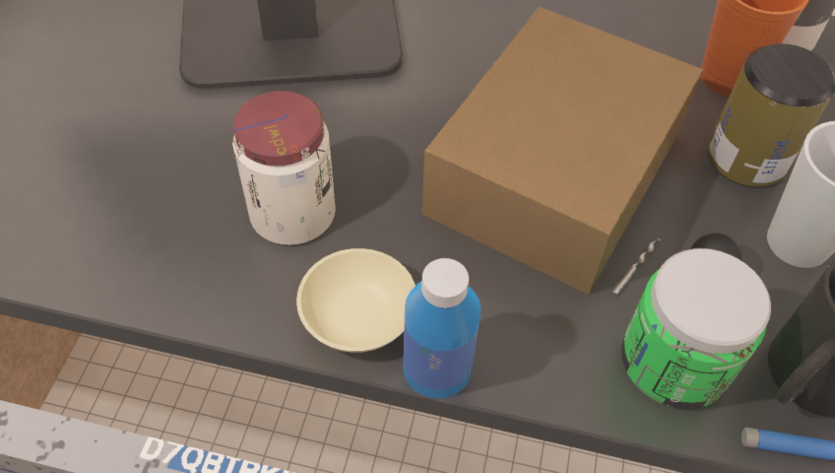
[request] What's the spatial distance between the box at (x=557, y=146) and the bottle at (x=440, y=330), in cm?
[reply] Approximately 20.1 cm.
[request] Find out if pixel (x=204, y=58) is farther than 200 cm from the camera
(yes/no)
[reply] No.
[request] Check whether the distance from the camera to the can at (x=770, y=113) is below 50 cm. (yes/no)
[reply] No.
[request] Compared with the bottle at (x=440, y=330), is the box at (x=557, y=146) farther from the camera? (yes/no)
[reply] Yes.
